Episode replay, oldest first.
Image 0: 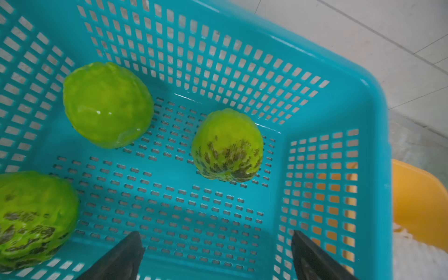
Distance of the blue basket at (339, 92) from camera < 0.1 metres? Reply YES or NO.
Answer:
NO.
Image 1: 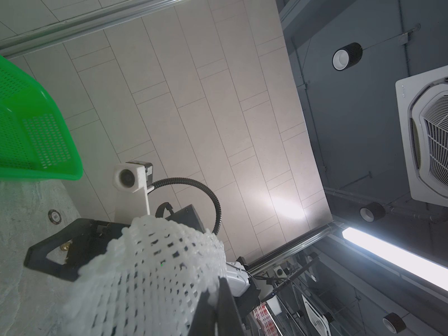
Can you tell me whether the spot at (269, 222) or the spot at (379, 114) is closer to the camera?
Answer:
The spot at (269, 222).
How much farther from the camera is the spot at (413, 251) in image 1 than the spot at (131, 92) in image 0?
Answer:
0.456 metres.
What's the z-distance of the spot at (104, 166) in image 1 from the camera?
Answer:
0.637 metres.
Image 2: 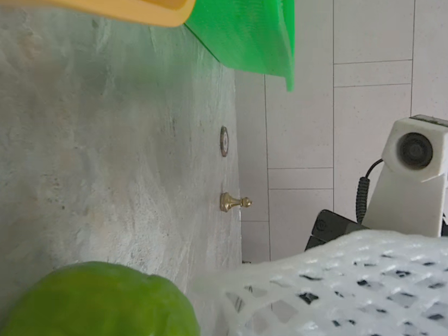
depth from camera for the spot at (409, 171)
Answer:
0.246 metres.
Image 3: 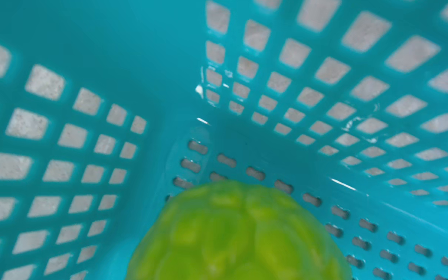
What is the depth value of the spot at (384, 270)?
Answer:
0.118 metres.
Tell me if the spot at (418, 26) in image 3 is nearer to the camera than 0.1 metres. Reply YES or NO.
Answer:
YES.
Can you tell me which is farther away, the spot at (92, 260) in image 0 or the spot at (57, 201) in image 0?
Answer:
The spot at (92, 260) in image 0.
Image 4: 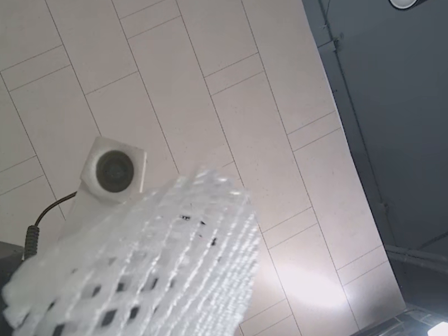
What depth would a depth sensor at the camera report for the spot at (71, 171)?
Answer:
0.674 metres.
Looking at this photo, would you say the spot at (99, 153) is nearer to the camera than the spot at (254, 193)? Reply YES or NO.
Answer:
YES.
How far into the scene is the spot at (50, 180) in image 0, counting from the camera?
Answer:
0.132 metres.
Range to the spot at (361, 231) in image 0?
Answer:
0.130 metres.
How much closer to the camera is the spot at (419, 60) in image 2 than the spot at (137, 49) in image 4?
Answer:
0.148 metres.
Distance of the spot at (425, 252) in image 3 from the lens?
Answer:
0.119 metres.
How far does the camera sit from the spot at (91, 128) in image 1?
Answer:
0.616 metres.
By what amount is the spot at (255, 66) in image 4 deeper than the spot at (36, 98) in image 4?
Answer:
0.157 metres.
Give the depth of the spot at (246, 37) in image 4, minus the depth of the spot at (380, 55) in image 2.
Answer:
0.216 metres.
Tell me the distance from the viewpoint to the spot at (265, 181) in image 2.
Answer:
0.681 metres.
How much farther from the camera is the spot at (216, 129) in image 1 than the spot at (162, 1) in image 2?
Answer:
0.586 metres.
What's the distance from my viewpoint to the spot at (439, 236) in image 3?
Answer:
0.118 metres.
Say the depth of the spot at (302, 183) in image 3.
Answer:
0.124 metres.
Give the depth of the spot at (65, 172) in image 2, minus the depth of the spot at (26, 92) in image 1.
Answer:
-0.281 metres.
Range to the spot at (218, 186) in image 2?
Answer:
0.470 metres.
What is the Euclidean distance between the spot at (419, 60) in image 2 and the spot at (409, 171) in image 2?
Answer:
0.418 metres.
